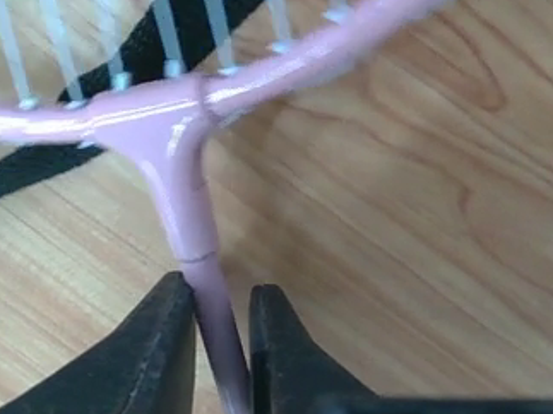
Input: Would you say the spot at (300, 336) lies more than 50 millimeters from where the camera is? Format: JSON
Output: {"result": true}
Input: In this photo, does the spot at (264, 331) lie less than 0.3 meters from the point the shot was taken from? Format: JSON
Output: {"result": true}
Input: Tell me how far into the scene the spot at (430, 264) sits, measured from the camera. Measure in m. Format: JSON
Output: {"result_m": 0.14}
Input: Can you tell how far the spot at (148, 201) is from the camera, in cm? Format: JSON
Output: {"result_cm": 15}
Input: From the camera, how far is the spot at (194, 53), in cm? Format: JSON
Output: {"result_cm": 13}
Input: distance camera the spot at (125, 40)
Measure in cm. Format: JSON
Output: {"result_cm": 14}
